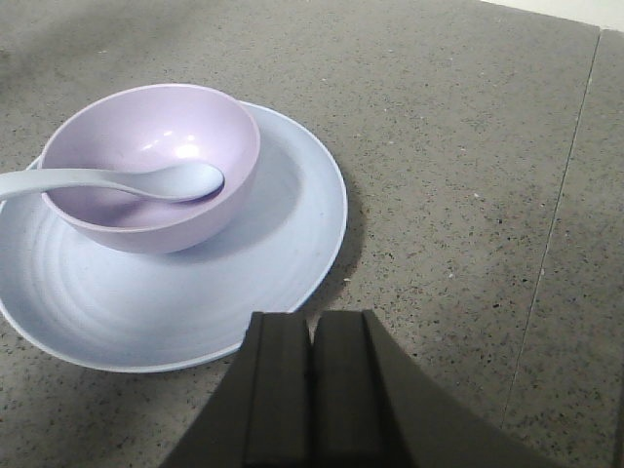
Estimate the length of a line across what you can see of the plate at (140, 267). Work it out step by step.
Physical size ≈ 20.8 cm
Edges: (9, 321), (344, 185)
Size in pixels = sqrt((344 - 9)^2 + (321 - 185)^2) = 362 px
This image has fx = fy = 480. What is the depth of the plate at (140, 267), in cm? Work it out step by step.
Distance from the camera = focal length * physical size / size in pixels = 480 * 20.8 / 362 = 27.6 cm
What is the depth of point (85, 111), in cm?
32.5
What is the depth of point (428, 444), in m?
0.07
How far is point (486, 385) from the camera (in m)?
0.27
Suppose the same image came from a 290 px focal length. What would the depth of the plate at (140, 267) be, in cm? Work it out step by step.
Distance from the camera = focal length * physical size / size in pixels = 290 * 20.8 / 362 = 16.7 cm
